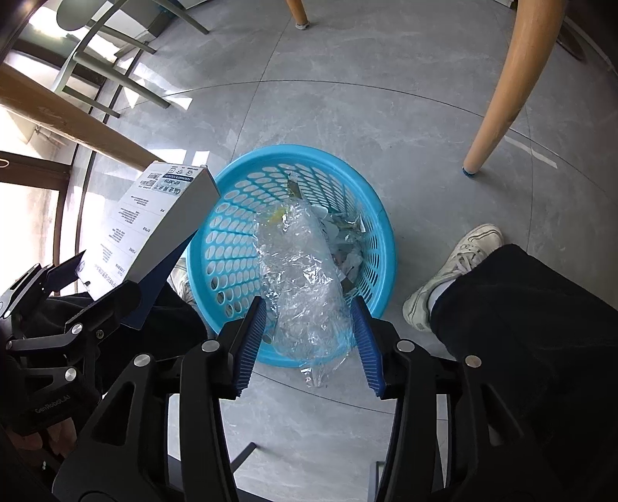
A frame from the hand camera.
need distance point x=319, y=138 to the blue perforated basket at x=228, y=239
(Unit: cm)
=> 31.9 cm.
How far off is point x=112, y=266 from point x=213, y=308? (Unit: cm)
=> 20.0 cm.
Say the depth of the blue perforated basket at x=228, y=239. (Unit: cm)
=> 36.6 cm.
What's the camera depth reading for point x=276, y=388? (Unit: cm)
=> 53.1 cm.
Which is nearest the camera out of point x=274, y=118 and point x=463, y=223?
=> Point x=463, y=223.
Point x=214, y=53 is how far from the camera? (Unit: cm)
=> 61.4 cm.
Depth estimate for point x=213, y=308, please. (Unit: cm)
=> 30.0 cm.
